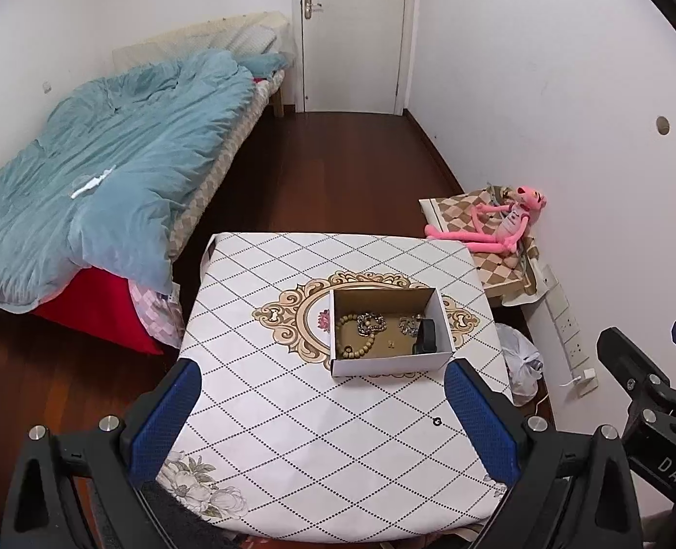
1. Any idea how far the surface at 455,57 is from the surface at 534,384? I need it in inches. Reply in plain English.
The distance is about 64.4 in.
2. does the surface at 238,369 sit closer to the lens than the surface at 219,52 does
Yes.
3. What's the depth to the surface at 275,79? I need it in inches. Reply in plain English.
The depth is 62.0 in.
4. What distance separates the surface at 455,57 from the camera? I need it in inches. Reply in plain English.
Approximately 49.0 in.
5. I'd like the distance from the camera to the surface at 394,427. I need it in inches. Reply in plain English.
About 15.3 in from the camera.
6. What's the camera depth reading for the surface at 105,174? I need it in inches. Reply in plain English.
19.8 in from the camera.
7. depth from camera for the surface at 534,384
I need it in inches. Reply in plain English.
About 29.4 in.
